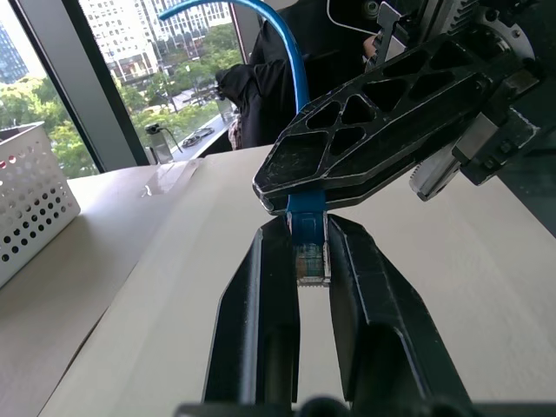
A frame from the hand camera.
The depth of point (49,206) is 42.5cm.
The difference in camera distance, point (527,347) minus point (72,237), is -23.2cm.
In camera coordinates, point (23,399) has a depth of 24.6cm.
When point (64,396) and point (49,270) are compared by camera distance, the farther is point (49,270).
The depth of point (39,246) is 40.3cm.
